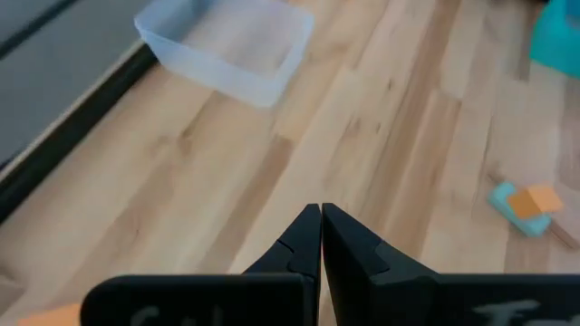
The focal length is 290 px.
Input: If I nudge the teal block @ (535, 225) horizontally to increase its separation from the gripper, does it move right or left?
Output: right
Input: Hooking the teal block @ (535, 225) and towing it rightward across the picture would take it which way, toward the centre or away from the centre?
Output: away from the centre
